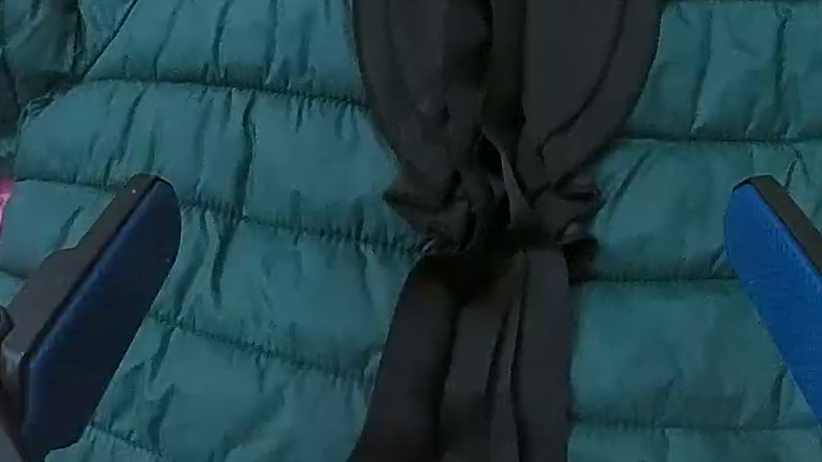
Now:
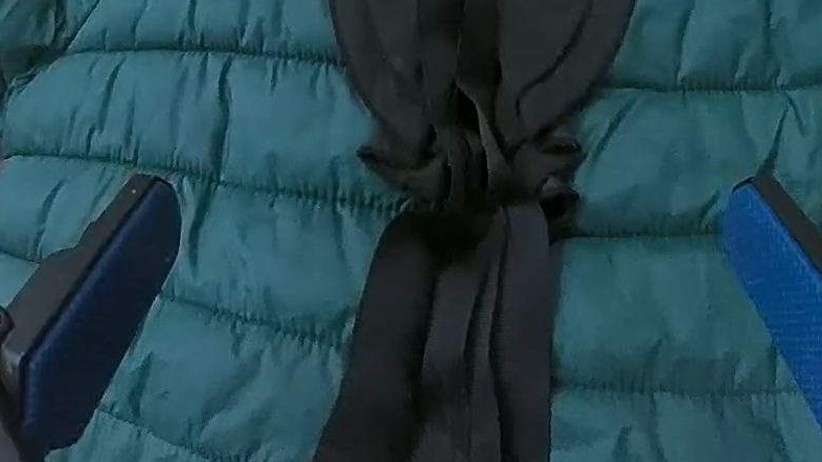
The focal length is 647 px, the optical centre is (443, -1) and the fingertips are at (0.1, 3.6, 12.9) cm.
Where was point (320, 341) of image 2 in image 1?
[344, 376]
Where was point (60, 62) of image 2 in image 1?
[78, 88]
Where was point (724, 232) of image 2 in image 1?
[730, 253]
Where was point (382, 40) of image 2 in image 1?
[408, 83]
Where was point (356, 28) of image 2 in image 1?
[382, 71]
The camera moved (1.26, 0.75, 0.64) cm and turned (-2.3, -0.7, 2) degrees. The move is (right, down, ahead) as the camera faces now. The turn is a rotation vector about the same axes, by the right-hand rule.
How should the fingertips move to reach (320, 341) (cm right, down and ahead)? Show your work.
Same point in image 1: (344, 376)
Lens distortion: large, but it mostly cancels out here
With the camera's turn undone = (344, 376) rotated by (2.3, 0.7, -2) degrees = (367, 344)
Disparity in x = 367 − 320 = 47 px
Pixels from centre = 367 − 443 = -76 px
Depth = (focal length × move right − pixels from centre × move ahead) ÷ disparity = (647 × 1.26 − (-76) × 0.64) ÷ 47 = (815.22 − (-48.64)) ÷ 47 = 863.86 ÷ 47 = 18.4 cm
Right of the camera ≈ -3.9 cm
Down from the camera ≈ 10.9 cm
From the fingertips = (right, down, depth) − fingertips = (-3.9, 10.9, 18.4) − (0.1, 3.6, 12.9) = (-4.0, 7.3, 5.5) cm
Would the fingertips close on that exact spot? no
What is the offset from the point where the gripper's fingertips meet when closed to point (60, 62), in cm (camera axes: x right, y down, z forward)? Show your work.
Same point in image 1: (78, 88)
Lens distortion: too large to triangulate
Depth by eye ≈ 26.4 cm
Right of the camera ≈ -18.0 cm
Down from the camera ≈ 2.9 cm
From the fingertips = (right, down, depth) − fingertips = (-18.0, 2.9, 26.4) − (0.1, 3.6, 12.9) = (-18.1, -0.7, 13.5) cm
Would the fingertips close on that exact spot? no
